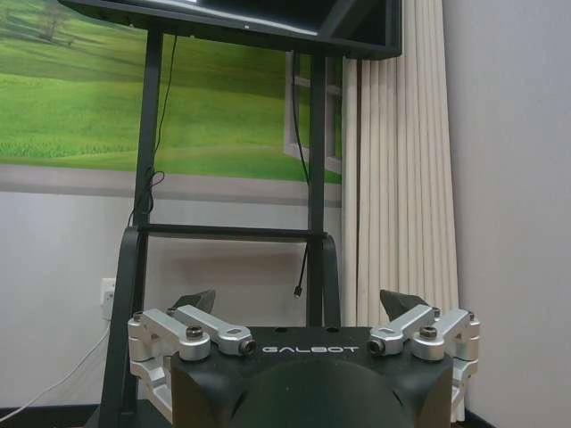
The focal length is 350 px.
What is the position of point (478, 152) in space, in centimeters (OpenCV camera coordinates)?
(61.2, -19.9, 107.0)

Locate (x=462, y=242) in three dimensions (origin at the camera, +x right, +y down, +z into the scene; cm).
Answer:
(58.9, 8.6, 112.3)

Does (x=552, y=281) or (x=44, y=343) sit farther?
(x=44, y=343)

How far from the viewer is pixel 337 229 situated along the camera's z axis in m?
1.21

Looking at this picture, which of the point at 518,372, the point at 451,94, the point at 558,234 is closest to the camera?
the point at 558,234

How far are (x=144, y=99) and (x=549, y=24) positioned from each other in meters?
1.09

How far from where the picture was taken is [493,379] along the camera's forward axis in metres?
0.98

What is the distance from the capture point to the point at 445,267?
3.613 feet

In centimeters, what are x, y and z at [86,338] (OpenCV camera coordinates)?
(-58.7, 36.9, 104.9)

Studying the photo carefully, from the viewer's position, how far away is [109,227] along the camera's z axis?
3.579 ft

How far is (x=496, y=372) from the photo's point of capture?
38.53 inches

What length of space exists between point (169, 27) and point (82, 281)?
2.599ft

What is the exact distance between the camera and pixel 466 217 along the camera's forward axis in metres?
1.11

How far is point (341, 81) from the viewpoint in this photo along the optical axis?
1.25 metres

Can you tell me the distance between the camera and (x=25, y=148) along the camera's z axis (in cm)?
107.2

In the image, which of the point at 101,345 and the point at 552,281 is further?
the point at 101,345

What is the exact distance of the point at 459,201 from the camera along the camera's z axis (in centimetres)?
114.3

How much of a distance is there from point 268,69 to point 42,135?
765 millimetres

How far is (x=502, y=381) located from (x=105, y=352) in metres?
1.15

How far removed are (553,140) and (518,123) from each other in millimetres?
120

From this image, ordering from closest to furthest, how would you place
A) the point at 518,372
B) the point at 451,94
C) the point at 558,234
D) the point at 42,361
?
the point at 558,234
the point at 518,372
the point at 42,361
the point at 451,94

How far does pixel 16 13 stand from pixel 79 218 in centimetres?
68.6

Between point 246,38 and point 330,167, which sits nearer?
point 246,38
